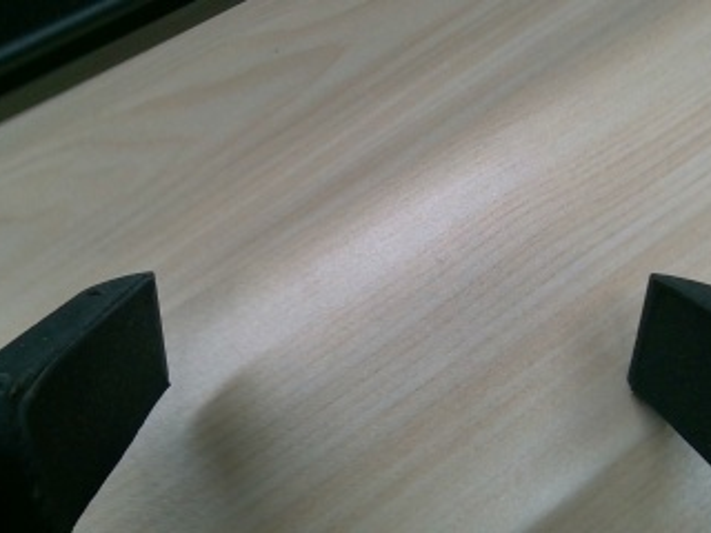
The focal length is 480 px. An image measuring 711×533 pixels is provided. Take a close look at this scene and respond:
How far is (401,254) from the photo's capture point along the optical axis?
0.159m

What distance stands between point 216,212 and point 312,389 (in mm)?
77

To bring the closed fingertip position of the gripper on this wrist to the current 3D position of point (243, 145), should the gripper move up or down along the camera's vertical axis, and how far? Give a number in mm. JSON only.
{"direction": "up", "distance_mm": 55}

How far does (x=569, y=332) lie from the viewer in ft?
0.454

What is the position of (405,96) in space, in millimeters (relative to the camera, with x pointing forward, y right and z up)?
(192, 20, 68)

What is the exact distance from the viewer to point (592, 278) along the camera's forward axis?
0.145 metres

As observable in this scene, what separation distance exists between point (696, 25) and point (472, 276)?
144 millimetres

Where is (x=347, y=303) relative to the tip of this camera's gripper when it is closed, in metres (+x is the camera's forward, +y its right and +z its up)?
(0.039, -0.012, -0.004)

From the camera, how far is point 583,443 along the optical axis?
0.406ft

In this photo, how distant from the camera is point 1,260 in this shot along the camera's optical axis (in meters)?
0.173

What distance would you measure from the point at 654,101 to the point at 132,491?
0.214m

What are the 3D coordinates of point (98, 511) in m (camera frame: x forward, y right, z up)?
(0.129, -0.070, -0.067)

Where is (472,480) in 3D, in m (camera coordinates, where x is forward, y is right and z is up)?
(0.123, 0.030, -0.055)

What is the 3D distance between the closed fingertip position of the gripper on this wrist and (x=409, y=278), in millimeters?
41

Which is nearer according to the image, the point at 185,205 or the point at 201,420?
the point at 201,420

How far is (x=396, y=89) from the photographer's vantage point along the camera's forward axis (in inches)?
7.65

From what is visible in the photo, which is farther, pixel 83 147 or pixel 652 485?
pixel 83 147

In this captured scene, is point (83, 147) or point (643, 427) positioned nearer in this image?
point (643, 427)

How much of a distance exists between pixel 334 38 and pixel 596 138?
0.117 meters

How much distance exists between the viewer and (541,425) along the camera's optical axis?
127 mm

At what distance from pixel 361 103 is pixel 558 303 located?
0.108 metres

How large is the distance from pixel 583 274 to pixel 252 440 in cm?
10.9

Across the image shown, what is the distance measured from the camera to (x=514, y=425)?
0.420ft

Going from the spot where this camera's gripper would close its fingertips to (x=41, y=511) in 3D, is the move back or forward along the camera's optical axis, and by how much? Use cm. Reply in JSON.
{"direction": "back", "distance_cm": 5.2}

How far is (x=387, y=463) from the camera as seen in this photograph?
12.7 centimetres
